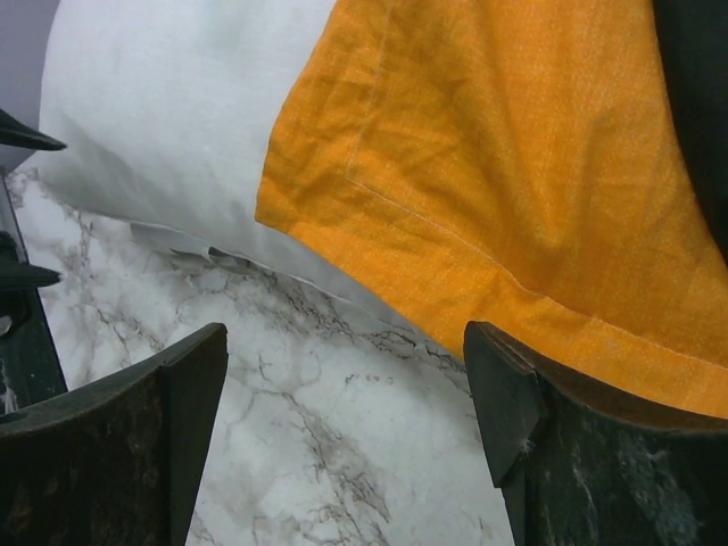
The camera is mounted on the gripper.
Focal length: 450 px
- the pillowcase at (489,148) from gripper fingertips (inches): 3.6
- lateral move to align with the pillow at (172,102) (inches): 4.3 to the left
- the pillow at (172,102) approach depth from the fingertips (inches): 6.8
